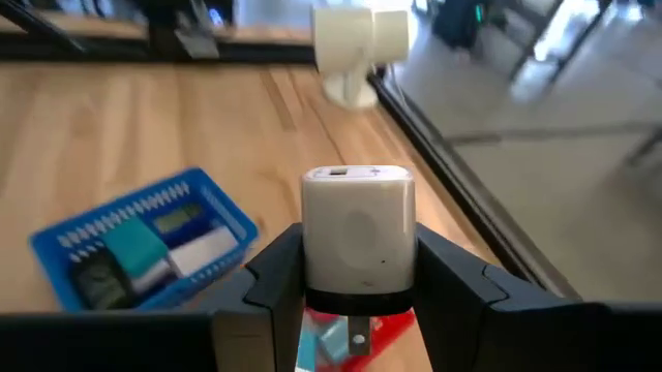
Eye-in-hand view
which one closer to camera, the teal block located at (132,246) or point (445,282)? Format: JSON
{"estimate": "point (445,282)"}

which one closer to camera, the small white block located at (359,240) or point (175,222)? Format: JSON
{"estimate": "small white block located at (359,240)"}

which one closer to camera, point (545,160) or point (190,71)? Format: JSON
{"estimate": "point (190,71)"}

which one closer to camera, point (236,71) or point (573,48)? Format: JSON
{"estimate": "point (236,71)"}

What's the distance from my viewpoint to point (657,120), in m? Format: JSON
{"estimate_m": 2.808}

